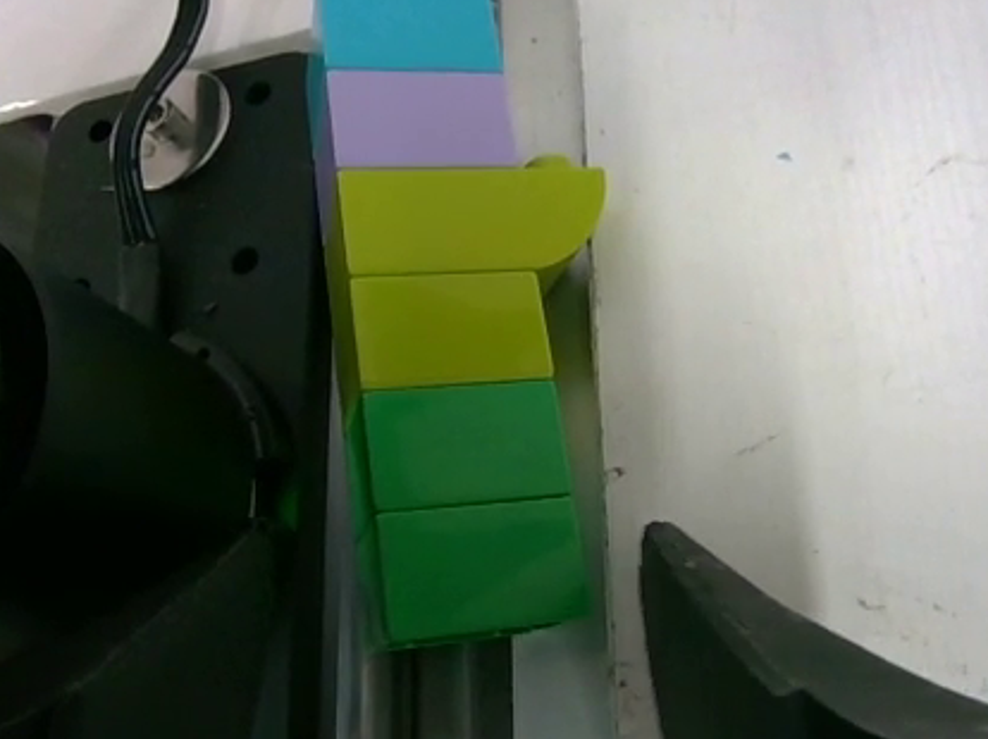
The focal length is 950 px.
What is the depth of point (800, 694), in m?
0.080
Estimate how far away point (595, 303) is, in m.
0.171
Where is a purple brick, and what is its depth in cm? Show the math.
Position in the image: (397, 120)
Edges: (330, 120), (509, 120)
Size in the image = 509 − 330 = 179 px
Real size ≈ 3.1 cm
Distance = focal length × real size / size in the image = 950 × 3.1 / 179 = 16.5 cm
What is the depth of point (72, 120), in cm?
21.4
